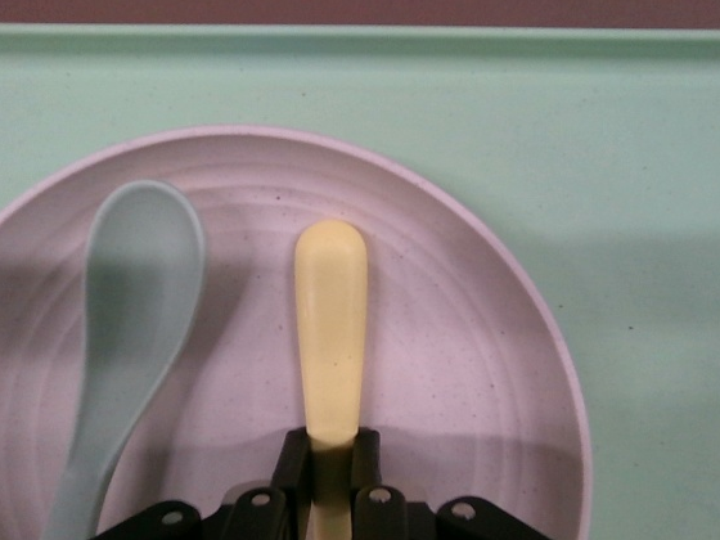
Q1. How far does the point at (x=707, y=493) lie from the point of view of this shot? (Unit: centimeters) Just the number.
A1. 16.2

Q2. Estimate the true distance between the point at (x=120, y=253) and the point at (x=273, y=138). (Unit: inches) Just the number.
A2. 2.2

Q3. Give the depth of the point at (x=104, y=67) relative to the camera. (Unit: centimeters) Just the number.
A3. 16.4

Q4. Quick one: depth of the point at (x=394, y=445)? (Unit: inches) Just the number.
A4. 6.4

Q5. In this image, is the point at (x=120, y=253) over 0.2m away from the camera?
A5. no

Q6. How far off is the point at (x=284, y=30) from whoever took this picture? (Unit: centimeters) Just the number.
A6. 15.5

